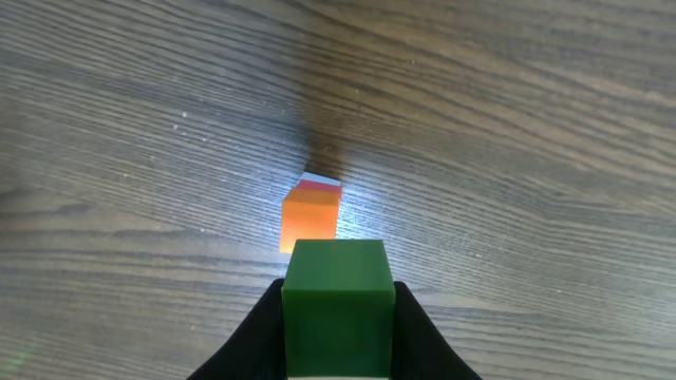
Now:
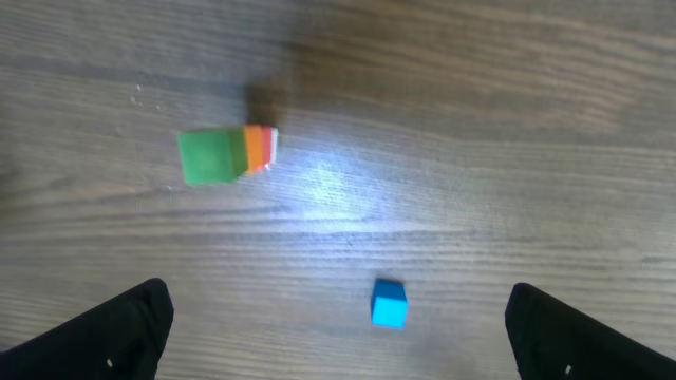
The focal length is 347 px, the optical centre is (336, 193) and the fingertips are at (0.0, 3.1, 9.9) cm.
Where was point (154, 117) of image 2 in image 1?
[197, 150]
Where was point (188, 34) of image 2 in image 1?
[253, 62]
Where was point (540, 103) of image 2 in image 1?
[637, 190]
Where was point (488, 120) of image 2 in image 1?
[576, 200]
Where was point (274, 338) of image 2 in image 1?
out of view
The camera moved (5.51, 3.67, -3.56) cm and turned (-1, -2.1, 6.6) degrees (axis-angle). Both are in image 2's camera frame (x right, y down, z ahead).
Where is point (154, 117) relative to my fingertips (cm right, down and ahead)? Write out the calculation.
Same point in image 1: (197, 150)
Lens distortion: small
With the camera's turn undone = (197, 150) rotated by (1, 2.1, -6.6) degrees = (207, 160)
Disparity in x = 207 - 154 = 53 px
Pixels from centre = 207 - 336 = -129 px
Depth = (focal length * move right - pixels from centre * move ahead) / disparity = (347 * 5.51 - (-129) * (-3.56)) / 53 = (1911.97 - 459.24) / 53 = 1452.73 / 53 = 27.4 cm
Right of the camera: about -14.5 cm
Down from the camera: about -6.1 cm
From the fingertips = (right, down, depth) - fingertips = (-14.5, -6.1, 27.4) - (0.0, 3.1, 9.9) = (-14.5, -9.2, 17.5) cm
Between the fingers? no
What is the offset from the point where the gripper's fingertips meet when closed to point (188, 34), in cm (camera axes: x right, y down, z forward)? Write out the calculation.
Same point in image 1: (253, 62)
Lens distortion: small
With the camera's turn undone = (253, 62) rotated by (1, 2.1, -6.6) degrees = (251, 66)
Disparity in x = 251 - 188 = 63 px
Pixels from centre = 251 - 336 = -85 px
Depth = (focal length * move right - pixels from centre * move ahead) / disparity = (347 * 5.51 - (-85) * (-3.56)) / 63 = (1911.97 - 302.6) / 63 = 1609.37 / 63 = 25.5 cm
Right of the camera: about -11.0 cm
Down from the camera: about -11.9 cm
From the fingertips = (right, down, depth) - fingertips = (-11.0, -11.9, 25.5) - (0.0, 3.1, 9.9) = (-11.0, -15.0, 15.6) cm
Between the fingers? no
